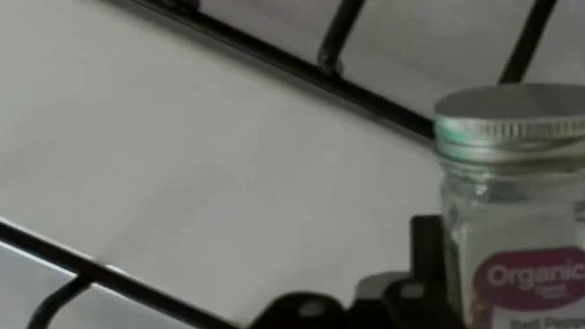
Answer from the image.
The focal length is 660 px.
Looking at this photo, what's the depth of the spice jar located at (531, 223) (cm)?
13 cm
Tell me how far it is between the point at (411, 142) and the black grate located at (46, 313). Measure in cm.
15 cm
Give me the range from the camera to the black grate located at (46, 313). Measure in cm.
26 cm
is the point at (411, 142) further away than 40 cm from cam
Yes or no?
no
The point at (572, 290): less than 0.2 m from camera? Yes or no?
yes
